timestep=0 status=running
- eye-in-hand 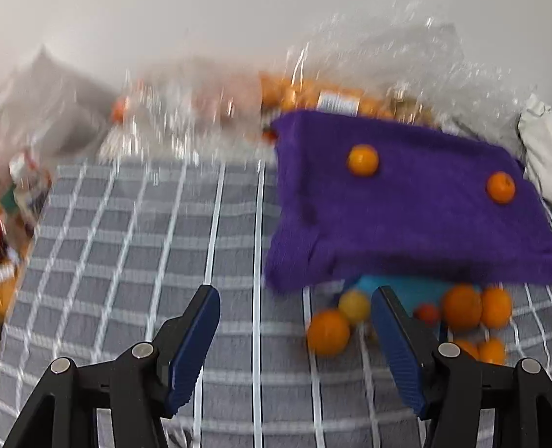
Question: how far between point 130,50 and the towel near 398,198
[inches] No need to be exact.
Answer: 19

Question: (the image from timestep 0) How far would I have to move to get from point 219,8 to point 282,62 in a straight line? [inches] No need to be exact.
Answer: 6

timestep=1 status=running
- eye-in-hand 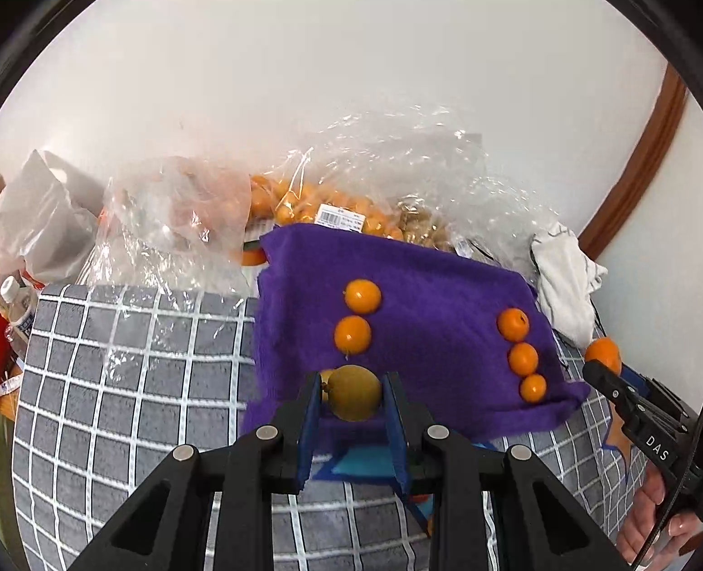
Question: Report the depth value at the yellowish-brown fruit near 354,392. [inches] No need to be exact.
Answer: 4

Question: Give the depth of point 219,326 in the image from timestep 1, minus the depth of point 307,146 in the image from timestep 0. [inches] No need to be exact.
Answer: -4

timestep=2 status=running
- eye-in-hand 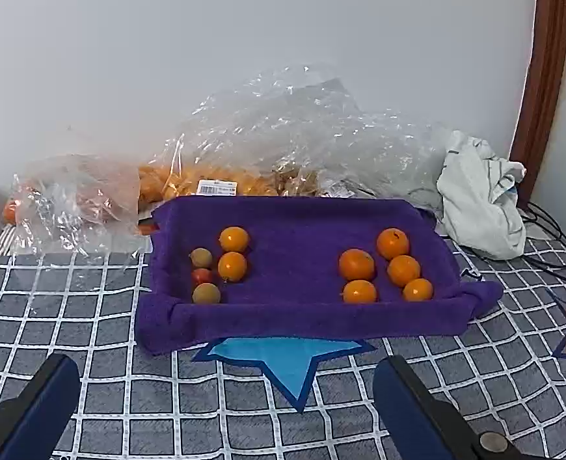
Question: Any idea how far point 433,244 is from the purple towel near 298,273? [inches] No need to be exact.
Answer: 7

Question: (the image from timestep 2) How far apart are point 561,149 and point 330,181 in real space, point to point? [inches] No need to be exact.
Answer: 20

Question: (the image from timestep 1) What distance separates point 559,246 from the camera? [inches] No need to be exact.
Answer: 15

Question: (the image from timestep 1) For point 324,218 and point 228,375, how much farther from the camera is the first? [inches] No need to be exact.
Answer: 5

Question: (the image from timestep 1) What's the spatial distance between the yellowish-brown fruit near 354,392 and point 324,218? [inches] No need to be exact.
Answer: 10

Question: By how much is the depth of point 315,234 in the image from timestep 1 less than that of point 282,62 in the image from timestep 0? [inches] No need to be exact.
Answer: 4

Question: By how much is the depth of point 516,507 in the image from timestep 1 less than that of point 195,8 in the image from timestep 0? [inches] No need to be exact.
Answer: 13

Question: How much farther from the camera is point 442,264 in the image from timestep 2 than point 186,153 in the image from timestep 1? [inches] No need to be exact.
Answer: 5

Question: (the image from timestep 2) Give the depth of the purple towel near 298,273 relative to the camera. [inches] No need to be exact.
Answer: 18

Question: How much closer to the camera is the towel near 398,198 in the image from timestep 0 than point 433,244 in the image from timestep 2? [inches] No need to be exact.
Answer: 7

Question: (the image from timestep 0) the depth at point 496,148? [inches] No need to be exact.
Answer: 14

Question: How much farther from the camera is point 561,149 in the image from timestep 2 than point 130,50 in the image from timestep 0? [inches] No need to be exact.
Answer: 10

